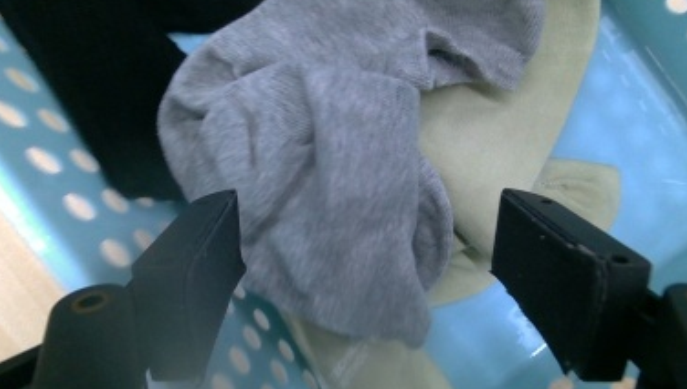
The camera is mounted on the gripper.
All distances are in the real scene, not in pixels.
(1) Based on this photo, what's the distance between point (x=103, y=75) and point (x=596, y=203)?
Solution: 19.1 cm.
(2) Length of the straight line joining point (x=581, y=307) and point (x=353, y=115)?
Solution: 7.8 cm.
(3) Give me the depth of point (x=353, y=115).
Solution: 12.2 cm.
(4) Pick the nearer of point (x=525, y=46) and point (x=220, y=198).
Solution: Point (x=220, y=198).
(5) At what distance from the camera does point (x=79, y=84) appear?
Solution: 12.8 cm.
